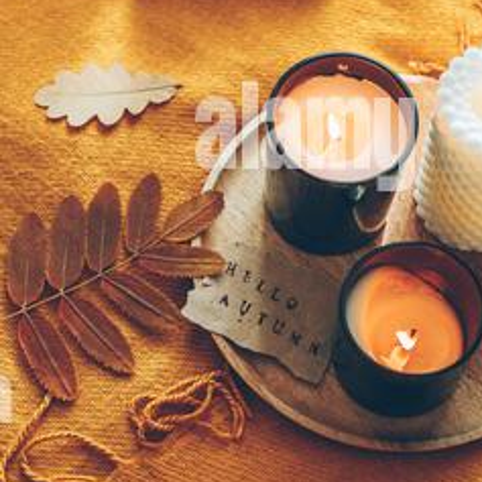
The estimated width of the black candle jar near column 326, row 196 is 7.6 centimeters.
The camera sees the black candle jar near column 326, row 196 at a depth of 88.8 centimeters.
